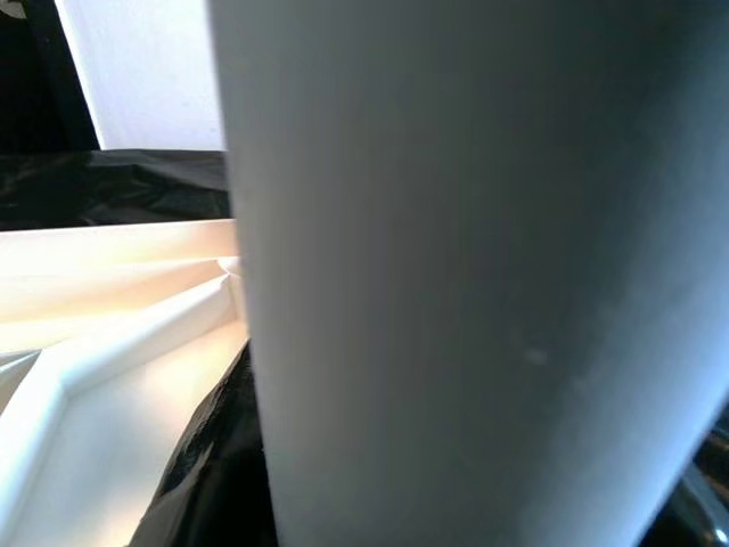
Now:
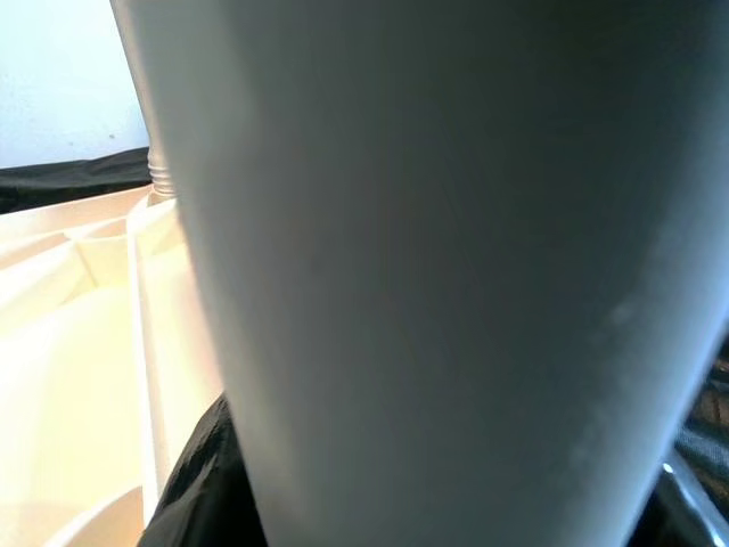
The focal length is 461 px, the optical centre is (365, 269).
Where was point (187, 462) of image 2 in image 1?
on the gripper
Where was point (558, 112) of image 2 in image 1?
out of view
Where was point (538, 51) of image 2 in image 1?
out of view
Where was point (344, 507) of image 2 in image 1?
out of view
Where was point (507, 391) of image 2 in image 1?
out of view
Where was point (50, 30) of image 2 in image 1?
[184, 45]
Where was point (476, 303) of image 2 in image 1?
out of view
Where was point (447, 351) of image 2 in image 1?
out of view
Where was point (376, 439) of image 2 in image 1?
out of view
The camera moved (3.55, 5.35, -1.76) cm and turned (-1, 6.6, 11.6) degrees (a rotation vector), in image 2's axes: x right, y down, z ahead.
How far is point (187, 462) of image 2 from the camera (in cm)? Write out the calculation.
In image 1: it moves with the camera, so can't triangulate
Depth ~ 6.5 cm
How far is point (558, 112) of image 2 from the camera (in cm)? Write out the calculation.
In image 1: out of view, so can't triangulate
Depth ~ 3.9 cm
